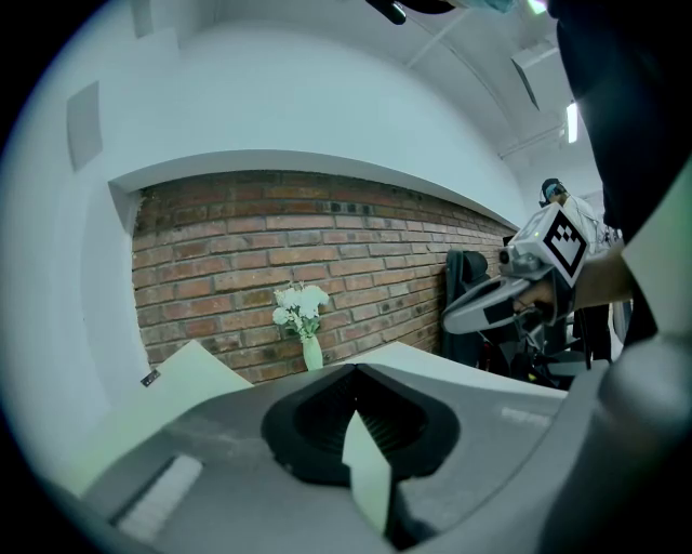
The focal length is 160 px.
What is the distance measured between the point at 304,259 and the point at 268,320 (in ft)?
0.753

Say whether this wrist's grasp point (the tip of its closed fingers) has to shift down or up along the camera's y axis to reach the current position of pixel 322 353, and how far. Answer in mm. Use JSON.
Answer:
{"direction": "down", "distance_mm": 193}

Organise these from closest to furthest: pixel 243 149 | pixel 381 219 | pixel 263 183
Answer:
pixel 243 149 → pixel 263 183 → pixel 381 219

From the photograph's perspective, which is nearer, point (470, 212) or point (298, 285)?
point (298, 285)

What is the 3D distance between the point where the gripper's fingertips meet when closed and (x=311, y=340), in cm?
40.4

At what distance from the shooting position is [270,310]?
478 millimetres

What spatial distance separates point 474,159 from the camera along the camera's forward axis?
978 millimetres

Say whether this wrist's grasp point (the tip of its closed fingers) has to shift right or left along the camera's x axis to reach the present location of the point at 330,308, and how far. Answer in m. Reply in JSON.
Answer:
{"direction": "left", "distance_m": 0.072}

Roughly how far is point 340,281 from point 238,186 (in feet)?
1.604

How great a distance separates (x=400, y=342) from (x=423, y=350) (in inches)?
6.73

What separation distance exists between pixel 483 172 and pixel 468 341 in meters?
1.473

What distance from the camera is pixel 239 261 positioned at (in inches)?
17.62

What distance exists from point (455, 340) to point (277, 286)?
2.630 ft

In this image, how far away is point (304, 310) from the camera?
1.291 feet

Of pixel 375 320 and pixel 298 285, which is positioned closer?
pixel 298 285

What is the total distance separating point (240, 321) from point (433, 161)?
107.3cm

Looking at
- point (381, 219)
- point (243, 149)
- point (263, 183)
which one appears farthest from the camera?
point (381, 219)

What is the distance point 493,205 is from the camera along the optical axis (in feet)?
3.454

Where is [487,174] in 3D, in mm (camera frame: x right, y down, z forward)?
(1292, -1005, 1094)

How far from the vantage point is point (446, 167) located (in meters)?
0.719

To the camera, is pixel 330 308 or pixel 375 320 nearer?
pixel 330 308

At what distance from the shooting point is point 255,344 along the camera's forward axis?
17.72 inches

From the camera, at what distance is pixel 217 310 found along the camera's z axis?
411mm

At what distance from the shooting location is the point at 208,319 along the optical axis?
0.396m

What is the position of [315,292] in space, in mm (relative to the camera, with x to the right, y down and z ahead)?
(-93, 30, 449)

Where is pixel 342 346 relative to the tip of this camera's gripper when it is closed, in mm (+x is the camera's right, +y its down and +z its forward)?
(-32, 181, 459)

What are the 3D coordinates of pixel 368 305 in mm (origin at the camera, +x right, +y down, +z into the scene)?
(75, 91, 624)
